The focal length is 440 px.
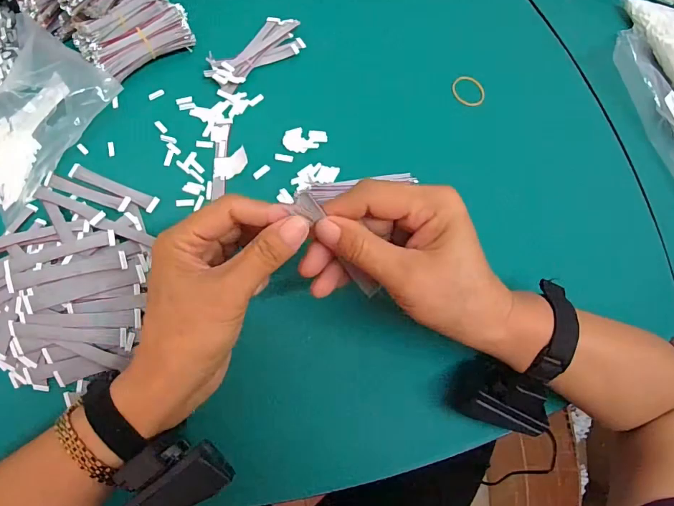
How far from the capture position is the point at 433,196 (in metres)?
0.228

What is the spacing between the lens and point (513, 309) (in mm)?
245

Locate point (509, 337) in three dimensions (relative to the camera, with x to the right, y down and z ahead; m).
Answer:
(0.103, 0.049, 0.242)

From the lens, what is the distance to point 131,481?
7.64 inches

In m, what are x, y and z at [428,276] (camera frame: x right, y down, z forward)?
(0.048, 0.012, 0.229)

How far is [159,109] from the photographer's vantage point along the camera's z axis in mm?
345

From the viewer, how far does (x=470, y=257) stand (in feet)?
0.756

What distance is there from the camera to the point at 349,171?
1.125 ft

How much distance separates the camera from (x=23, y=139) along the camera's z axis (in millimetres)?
312

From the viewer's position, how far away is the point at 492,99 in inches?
15.16

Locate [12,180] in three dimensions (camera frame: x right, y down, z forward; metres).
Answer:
(-0.279, -0.061, 0.303)

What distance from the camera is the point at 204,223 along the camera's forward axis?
9.02 inches
